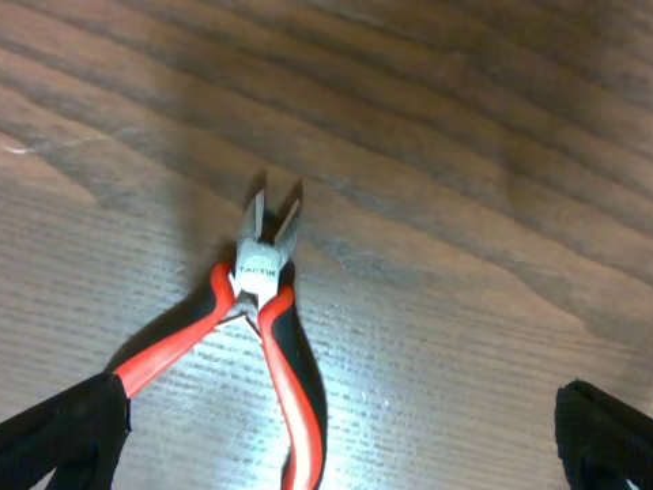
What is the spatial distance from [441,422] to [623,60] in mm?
128

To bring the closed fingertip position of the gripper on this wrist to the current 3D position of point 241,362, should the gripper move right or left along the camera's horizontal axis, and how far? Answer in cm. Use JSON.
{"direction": "left", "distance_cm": 3.0}

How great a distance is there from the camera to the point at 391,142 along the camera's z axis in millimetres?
129

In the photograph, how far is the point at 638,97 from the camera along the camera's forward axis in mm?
127

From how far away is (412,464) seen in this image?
0.156 metres

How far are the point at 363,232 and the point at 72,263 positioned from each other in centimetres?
8.9

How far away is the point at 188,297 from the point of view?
13.9 centimetres

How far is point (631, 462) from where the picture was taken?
0.069 m

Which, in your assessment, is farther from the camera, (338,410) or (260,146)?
(338,410)

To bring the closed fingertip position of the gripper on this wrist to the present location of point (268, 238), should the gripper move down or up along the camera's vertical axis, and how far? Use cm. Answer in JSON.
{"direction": "up", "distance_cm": 3.6}

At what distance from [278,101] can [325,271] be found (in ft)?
0.171

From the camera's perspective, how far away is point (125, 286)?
138 millimetres

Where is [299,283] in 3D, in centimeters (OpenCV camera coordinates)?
(-0.8, 1.2, 13.9)

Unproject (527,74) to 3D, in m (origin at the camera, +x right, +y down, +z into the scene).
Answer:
(0.058, -0.049, 0.125)

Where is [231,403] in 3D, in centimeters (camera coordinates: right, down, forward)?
(-3.2, 5.3, 14.9)

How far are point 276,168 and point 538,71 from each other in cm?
8.1

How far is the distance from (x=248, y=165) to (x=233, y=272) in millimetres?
32

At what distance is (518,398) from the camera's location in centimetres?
15.0

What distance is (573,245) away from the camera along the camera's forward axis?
137mm

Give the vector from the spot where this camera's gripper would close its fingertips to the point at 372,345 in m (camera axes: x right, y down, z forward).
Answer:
(0.013, -0.001, 0.049)

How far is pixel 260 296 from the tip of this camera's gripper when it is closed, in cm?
4.5

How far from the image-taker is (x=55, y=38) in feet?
0.397

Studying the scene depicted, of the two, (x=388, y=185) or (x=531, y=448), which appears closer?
(x=388, y=185)

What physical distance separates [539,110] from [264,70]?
81 millimetres

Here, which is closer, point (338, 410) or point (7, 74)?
point (7, 74)
